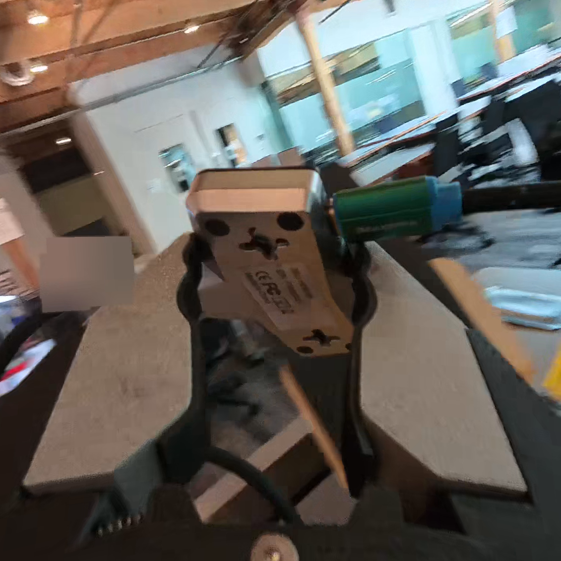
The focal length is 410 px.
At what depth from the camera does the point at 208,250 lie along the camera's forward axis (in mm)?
125

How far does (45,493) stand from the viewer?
0.061m

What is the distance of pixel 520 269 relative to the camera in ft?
3.454

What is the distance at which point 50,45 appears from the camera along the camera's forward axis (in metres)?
4.467

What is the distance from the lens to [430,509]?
0.212 feet

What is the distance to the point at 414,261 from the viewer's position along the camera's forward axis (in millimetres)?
644

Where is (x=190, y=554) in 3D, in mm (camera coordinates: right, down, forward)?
(-11, 34, 51)

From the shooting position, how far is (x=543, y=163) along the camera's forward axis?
207.8 cm

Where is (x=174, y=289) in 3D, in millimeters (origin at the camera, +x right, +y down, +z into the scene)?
(-27, 2, 103)

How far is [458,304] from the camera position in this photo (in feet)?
2.064

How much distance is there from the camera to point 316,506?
2.121 ft

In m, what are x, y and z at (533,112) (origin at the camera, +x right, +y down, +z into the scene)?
(1.347, -0.896, 2.166)
